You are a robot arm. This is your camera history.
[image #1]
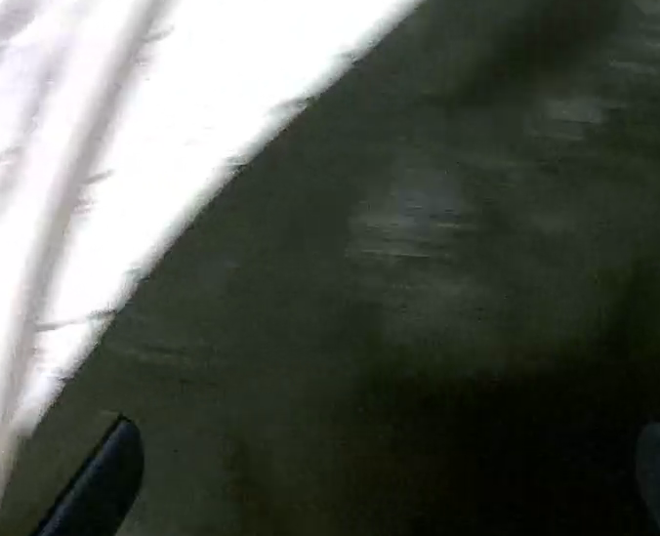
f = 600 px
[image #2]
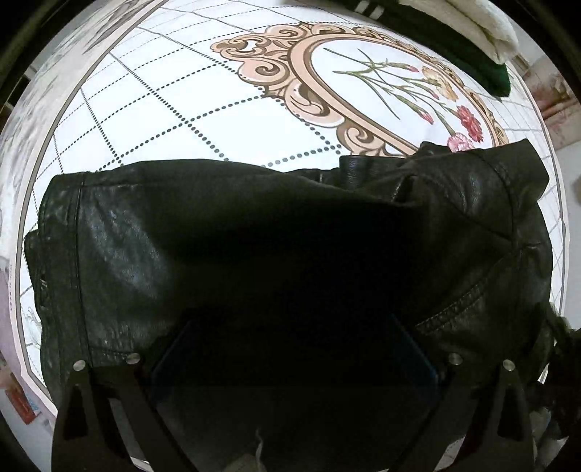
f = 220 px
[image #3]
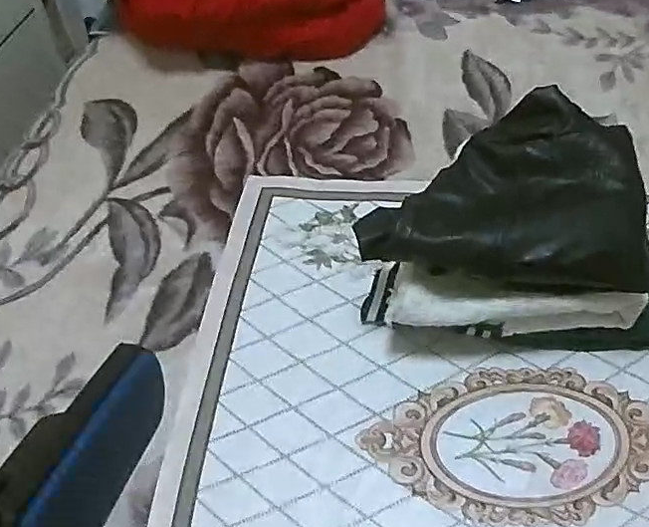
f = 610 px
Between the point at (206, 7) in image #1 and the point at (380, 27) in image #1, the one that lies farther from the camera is the point at (206, 7) in image #1.
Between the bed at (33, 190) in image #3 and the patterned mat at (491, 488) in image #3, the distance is 851 millimeters.
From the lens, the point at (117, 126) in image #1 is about 261 millimeters away.
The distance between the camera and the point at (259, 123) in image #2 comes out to 138 millimeters.
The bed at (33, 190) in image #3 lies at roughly 975 millimeters from the camera.
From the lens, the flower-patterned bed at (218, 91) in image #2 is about 136 millimeters away.
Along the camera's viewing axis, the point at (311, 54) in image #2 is 149 millimeters out.
